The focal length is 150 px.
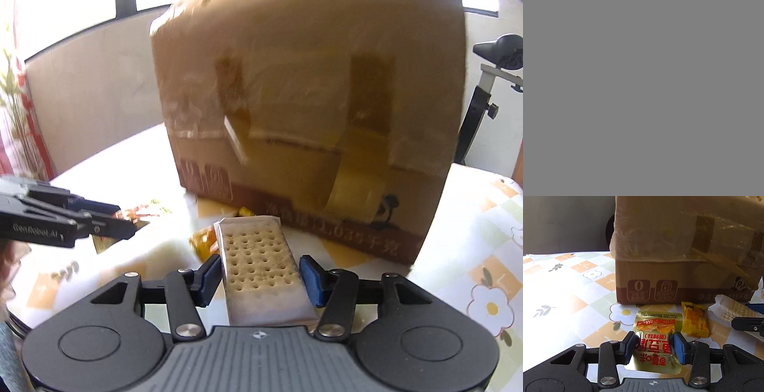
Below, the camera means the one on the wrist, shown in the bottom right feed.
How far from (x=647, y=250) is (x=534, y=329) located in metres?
0.213

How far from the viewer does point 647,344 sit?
138 millimetres

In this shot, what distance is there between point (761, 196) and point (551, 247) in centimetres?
122.3

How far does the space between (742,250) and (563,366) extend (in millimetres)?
273

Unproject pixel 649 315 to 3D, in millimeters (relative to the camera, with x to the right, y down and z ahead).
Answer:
(6, 23, 169)

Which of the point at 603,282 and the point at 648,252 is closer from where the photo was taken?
the point at 648,252

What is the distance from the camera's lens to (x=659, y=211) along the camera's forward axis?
17.2 centimetres

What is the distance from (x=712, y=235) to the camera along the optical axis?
194 millimetres

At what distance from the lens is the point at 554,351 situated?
0.575ft

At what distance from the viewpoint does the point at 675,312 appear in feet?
0.851

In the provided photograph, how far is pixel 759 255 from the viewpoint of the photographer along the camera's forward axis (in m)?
0.220

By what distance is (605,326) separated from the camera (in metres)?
0.222

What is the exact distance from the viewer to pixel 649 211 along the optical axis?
17.2cm

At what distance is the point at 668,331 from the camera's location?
0.147 metres

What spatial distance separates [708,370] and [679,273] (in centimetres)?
18.2

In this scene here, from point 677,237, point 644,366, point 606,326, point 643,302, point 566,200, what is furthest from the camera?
point 566,200

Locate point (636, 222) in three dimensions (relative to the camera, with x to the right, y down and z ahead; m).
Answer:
(-0.010, -0.090, 0.179)

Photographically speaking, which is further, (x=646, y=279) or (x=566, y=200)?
(x=566, y=200)

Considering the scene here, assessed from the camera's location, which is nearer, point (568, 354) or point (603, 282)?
point (568, 354)

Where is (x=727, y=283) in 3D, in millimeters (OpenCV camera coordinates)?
(152, -19, 252)

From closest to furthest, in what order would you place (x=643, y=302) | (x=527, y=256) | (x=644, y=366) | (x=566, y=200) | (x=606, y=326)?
(x=644, y=366) < (x=606, y=326) < (x=643, y=302) < (x=527, y=256) < (x=566, y=200)

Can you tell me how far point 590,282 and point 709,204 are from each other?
0.263m

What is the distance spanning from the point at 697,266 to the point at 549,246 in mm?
1124
